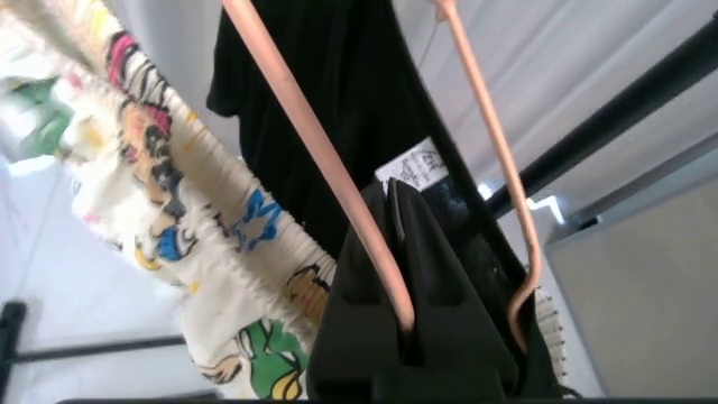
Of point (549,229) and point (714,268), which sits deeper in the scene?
point (549,229)
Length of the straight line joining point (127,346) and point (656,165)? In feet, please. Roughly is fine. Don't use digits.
six feet
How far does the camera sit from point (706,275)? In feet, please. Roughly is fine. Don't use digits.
three feet
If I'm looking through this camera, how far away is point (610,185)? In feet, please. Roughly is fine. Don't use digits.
five feet
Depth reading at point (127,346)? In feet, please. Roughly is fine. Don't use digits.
three feet
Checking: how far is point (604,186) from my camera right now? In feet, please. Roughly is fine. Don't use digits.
five feet
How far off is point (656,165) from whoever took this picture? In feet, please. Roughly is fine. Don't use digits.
four feet
